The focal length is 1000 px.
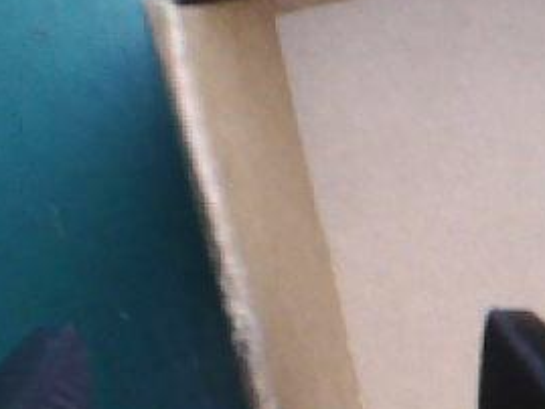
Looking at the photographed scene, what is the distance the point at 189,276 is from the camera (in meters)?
0.242

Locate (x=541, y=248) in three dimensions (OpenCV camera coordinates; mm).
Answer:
(64, 10, 239)

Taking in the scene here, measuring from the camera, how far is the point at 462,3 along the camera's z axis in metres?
0.228

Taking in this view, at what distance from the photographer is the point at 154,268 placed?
9.50 inches

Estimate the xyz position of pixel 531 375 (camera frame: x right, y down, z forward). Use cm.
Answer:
(2.5, 1.7, 10.0)

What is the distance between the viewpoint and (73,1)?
227mm

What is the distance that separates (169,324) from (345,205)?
5.2 cm

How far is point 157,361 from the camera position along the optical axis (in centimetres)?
24.5

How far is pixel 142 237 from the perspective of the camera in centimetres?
24.0

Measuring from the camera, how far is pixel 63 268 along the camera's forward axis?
241mm

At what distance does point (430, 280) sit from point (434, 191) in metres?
0.021

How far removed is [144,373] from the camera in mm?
246

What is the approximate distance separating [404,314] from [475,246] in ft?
0.077

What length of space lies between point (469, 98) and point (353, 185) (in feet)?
0.111

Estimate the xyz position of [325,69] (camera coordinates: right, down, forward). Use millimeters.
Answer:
(12, -31, 230)

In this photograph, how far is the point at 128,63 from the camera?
0.231 meters

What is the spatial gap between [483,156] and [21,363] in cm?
15.2
